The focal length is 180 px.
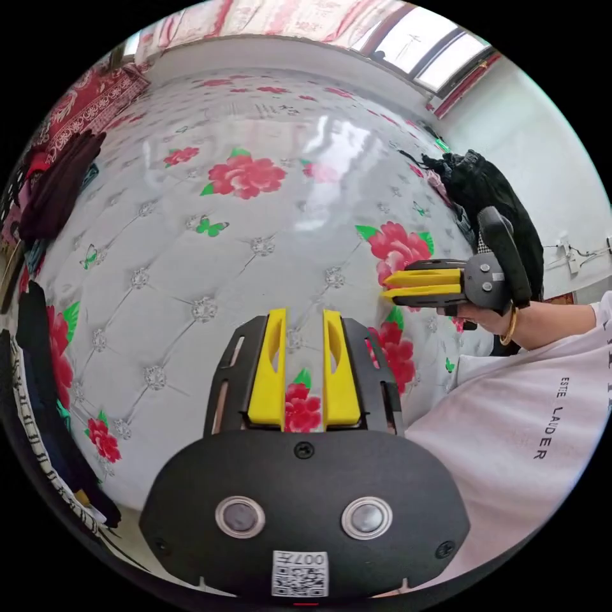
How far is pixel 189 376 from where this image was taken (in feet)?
0.61

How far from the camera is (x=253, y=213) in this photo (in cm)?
25.4

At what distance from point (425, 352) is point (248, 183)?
1.477 feet

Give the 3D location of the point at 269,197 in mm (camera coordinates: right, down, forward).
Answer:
(-67, -194, 268)

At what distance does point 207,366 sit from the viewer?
19.5 centimetres

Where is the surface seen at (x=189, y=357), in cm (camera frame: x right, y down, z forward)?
(-14.8, 5.9, 19.0)

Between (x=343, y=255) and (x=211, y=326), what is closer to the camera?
(x=211, y=326)

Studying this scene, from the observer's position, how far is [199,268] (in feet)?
0.70

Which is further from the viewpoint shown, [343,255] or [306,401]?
[343,255]

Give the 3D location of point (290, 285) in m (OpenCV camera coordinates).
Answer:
(-0.025, -0.035, 0.246)

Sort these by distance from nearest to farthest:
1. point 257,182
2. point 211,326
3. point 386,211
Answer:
point 211,326, point 257,182, point 386,211

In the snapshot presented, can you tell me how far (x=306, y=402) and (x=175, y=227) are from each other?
12.57 inches

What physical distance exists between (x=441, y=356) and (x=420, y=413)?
12.4cm

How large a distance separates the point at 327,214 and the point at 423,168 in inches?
26.07

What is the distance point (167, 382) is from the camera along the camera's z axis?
0.571 ft

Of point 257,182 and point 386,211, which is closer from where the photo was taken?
point 257,182

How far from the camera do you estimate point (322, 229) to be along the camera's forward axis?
0.28m

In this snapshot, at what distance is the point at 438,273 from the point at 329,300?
17.2 centimetres

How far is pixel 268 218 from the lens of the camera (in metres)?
0.26

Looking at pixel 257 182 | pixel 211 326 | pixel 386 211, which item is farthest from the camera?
pixel 386 211

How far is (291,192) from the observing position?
0.28 m

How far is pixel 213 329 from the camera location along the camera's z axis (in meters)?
0.21

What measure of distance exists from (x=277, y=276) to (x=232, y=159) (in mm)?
283
